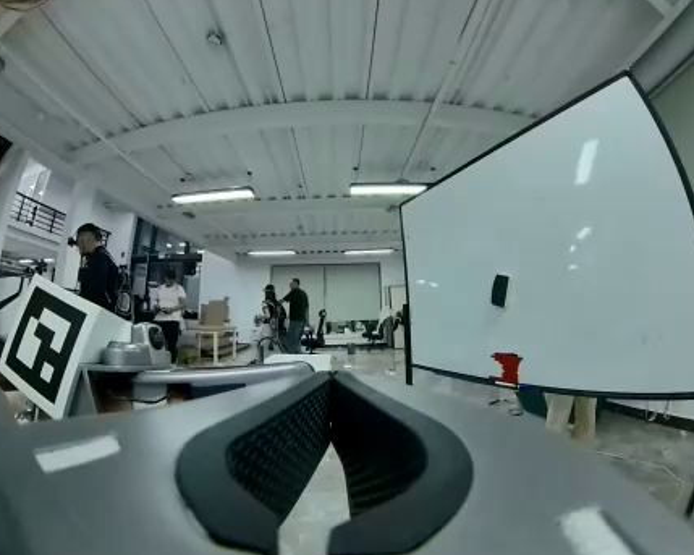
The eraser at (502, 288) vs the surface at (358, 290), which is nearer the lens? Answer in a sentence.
The eraser at (502, 288) is nearer the lens.
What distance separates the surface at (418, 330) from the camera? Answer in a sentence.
The surface at (418, 330) sits about 1.12 m away.
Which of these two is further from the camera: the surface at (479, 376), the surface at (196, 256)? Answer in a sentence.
It's the surface at (196, 256).
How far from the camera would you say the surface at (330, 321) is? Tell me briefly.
Estimated at 3.88 m.
